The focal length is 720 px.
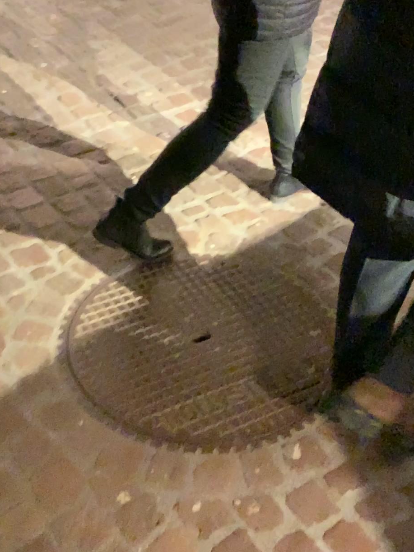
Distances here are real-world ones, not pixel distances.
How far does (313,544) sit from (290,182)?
1196mm

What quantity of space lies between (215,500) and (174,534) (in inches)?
4.6

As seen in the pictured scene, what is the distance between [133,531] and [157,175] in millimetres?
910

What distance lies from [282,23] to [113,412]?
0.96m

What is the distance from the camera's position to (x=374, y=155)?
3.80 ft

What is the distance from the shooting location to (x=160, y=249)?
2.14m

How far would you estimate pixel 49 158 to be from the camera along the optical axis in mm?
2509

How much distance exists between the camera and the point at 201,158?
188 cm

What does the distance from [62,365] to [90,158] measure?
3.32 ft

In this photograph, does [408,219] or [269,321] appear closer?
[408,219]

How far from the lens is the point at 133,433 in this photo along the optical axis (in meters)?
1.61

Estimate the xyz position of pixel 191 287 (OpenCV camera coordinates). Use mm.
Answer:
(-43, 32, 2024)

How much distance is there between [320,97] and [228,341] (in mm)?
824

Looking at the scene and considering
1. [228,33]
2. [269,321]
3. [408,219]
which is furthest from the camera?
[269,321]

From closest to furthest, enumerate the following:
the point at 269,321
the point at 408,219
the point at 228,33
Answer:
the point at 408,219, the point at 228,33, the point at 269,321

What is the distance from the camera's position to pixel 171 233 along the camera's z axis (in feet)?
7.27

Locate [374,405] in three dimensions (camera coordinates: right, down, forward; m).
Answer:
(0.33, 0.26, 1.47)

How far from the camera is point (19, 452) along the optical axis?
1539 millimetres

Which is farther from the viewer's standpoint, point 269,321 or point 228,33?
point 269,321

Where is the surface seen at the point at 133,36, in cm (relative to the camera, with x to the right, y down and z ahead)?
(-34, -110, 333)

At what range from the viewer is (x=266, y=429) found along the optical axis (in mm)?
1647

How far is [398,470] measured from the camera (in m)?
1.58
